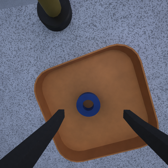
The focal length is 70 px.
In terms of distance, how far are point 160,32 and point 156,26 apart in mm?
19

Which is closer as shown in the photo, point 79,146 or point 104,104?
point 104,104

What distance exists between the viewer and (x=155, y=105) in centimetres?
22.0

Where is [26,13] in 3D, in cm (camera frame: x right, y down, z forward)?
(-16.5, -20.2, 21.4)

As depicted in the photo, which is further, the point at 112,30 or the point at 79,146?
the point at 79,146

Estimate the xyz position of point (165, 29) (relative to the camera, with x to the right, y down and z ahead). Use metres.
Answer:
(0.215, -0.145, 0.197)

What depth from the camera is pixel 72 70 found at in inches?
8.67

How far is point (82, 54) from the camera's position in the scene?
217 millimetres

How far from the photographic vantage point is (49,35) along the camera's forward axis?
21.7 cm

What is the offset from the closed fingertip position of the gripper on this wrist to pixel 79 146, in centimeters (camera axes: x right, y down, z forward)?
(-2.8, 16.2, 13.7)

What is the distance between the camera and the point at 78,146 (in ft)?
0.809

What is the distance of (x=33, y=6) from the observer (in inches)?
8.28

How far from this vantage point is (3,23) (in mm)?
220

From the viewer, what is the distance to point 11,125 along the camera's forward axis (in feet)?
0.842

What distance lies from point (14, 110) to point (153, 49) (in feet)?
1.515

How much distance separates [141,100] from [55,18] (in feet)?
1.075

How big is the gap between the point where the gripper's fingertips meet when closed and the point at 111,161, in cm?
26.7

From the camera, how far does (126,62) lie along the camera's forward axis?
0.209 meters

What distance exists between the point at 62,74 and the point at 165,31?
0.302 metres

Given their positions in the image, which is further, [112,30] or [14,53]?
[14,53]

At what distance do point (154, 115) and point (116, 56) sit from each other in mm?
183

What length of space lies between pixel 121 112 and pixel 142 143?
9.5 cm

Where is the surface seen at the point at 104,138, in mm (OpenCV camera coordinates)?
(66, 174, 238)

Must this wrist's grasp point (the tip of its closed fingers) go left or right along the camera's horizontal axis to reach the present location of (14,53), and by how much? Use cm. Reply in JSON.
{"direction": "left", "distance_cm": 22.7}

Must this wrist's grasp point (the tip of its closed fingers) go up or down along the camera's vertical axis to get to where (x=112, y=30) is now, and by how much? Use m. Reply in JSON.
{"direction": "up", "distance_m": 0.190}
